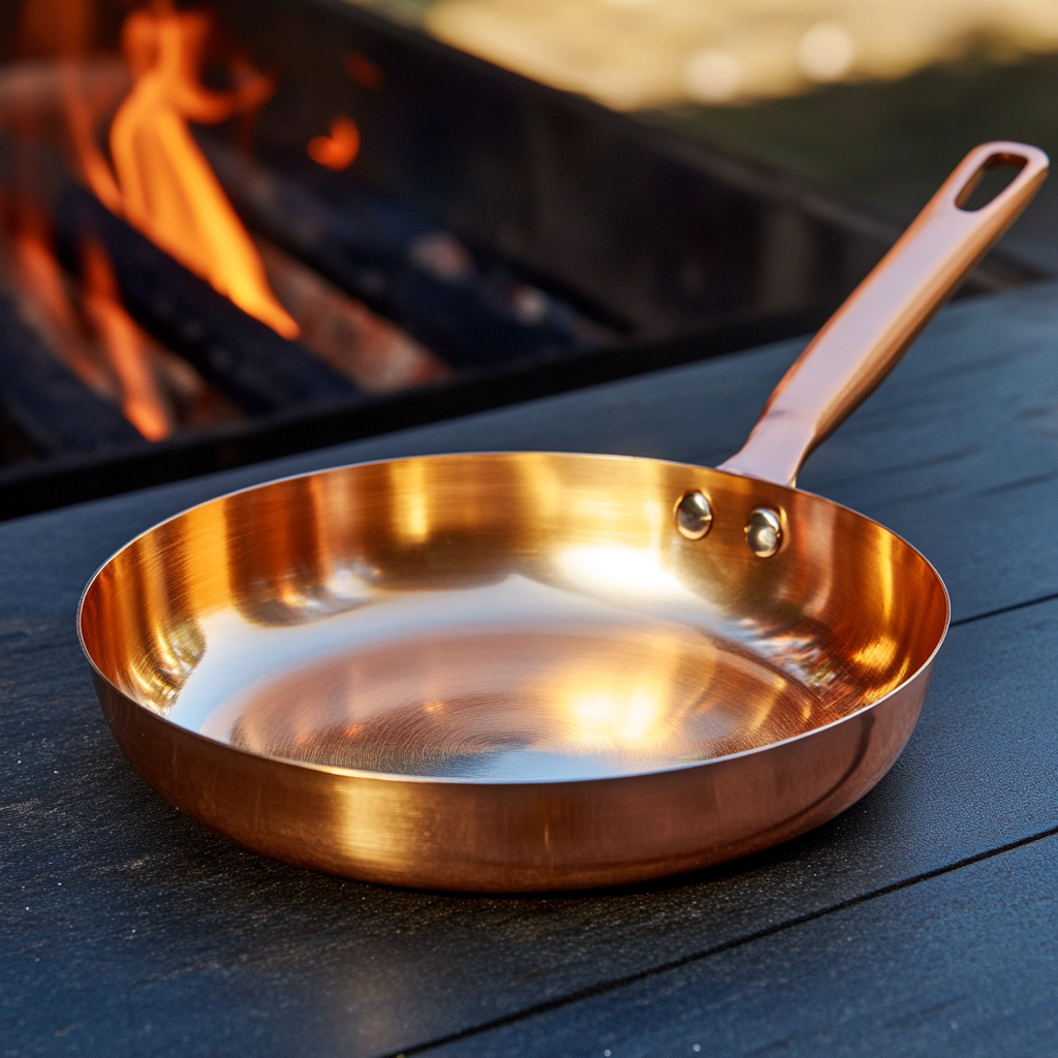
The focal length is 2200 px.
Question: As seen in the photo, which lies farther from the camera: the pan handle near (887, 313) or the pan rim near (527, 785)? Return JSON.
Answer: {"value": "pan handle"}

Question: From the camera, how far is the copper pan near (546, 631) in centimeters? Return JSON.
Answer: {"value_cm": 70.0}

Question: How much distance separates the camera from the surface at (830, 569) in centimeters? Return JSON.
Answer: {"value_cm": 68.1}

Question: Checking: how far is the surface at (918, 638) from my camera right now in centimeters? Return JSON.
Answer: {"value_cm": 62.4}

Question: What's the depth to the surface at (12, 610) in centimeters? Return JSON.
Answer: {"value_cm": 72.3}

